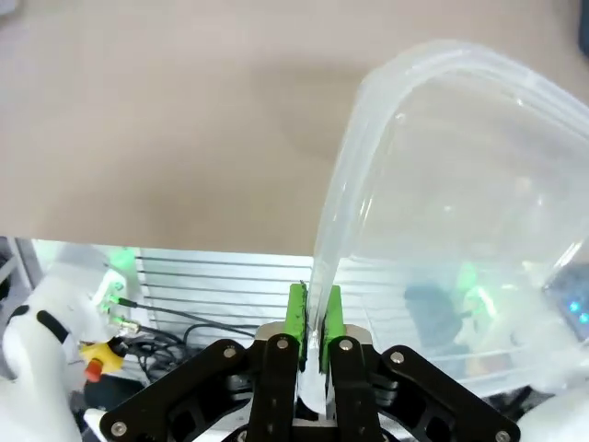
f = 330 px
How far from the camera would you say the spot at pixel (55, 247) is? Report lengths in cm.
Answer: about 49.9 cm
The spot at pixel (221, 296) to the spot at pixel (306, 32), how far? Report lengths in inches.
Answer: about 18.0 in
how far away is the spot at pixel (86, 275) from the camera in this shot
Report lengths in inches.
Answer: about 19.0 in
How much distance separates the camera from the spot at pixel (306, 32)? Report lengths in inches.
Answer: about 10.5 in
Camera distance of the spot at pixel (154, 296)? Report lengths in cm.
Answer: about 57.6 cm
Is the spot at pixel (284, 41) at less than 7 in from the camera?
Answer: no
